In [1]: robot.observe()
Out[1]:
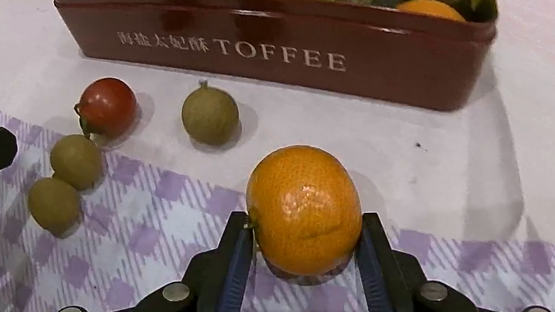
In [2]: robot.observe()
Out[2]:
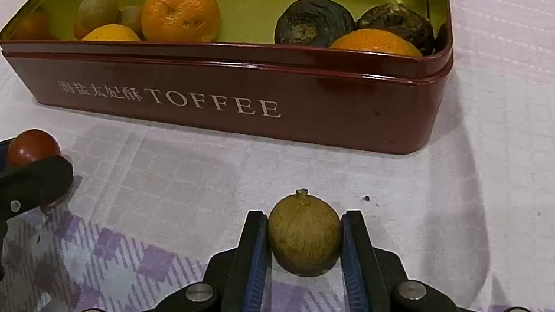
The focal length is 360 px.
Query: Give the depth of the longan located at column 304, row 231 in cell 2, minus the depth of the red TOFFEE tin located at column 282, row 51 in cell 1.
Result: -46 mm.
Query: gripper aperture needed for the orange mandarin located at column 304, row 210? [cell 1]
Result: Around 34 mm.
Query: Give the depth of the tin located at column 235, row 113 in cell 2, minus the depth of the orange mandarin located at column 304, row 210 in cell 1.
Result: 44 mm.
